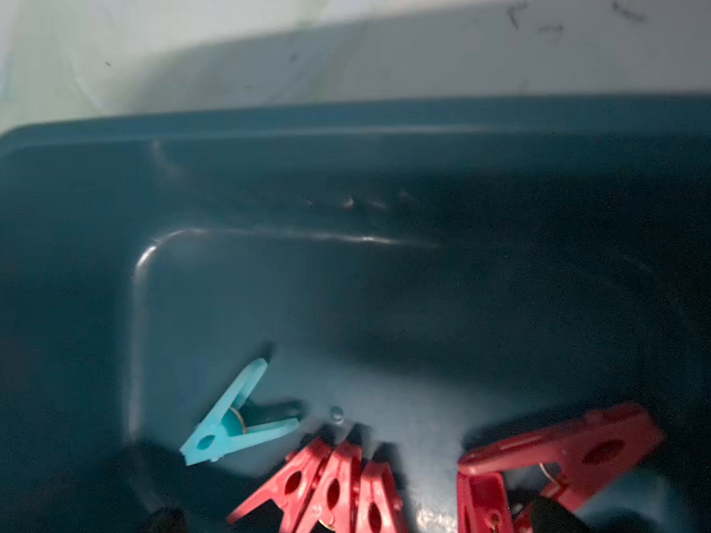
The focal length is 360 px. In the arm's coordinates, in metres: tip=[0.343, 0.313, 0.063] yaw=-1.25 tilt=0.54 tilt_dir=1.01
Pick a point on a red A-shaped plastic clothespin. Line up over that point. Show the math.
Red A-shaped plastic clothespin: pixel (597, 447)
Going straight down, the gripper lands at: (392, 449)
Gap right in the image ≈ 0.064 m
Gap up in the image ≈ 0.012 m
Image right, in the arm's axes = (cos(yaw), sin(yaw)) = (cos(-1.25), sin(-1.25)) = (0.315, -0.949)
Image up, in the arm's axes = (-sin(yaw), cos(yaw)) = (0.949, 0.315)
Move = gap right * image right + gap up * image up = 0.064 * (0.315, -0.949) + 0.012 * (0.949, 0.315) = (0.032, -0.057) m
New position = tip + move = (0.343, 0.313) + (0.032, -0.057) = (0.375, 0.256) m
Distance to move = sqrt(0.032^2 + (-0.057)^2) = 0.065 m
Already lined up (within 0.02 m)? 0.065 >= 0.02, so no
